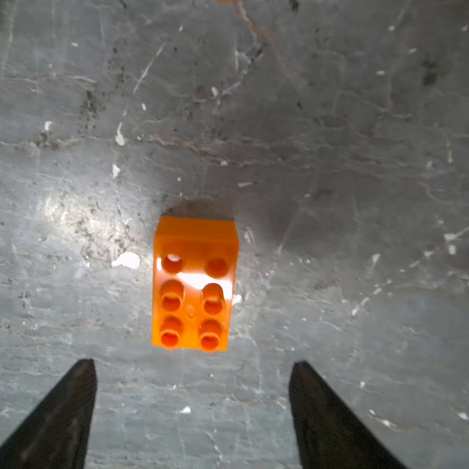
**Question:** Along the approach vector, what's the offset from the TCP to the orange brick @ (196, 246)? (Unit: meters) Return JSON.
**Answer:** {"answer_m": 0.027}

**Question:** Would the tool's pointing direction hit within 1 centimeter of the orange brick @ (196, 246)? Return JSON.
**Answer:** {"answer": false}

